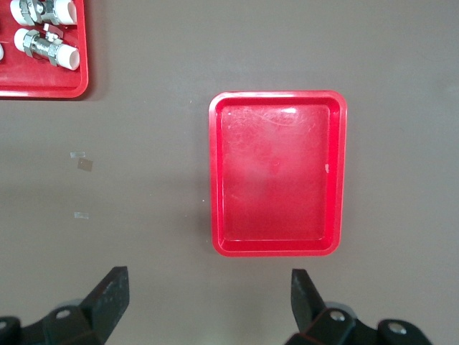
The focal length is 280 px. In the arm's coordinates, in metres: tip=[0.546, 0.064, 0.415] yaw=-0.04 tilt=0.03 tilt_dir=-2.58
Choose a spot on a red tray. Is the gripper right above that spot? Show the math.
Red tray: pixel (277, 143)
Where the gripper would land: (228, 175)
Gap right in the image: about 0.100 m
Gap up in the image: about 0.066 m
Image right, in the arm's axes = (cos(yaw), sin(yaw)) = (cos(-0.04), sin(-0.04)) = (0.999, -0.040)
Image up, in the arm's axes = (-sin(yaw), cos(yaw)) = (0.040, 0.999)
Move = gap right * image right + gap up * image up = 0.100 * (0.999, -0.040) + 0.066 * (0.040, 0.999) = (0.103, 0.062) m
Goal = tip + move = (0.546, 0.064) + (0.103, 0.062) = (0.649, 0.126) m
Length of the move = sqrt(0.103^2 + 0.062^2) = 0.120 m
Lined up (within 0.02 m)? 0.120 >= 0.02, so no
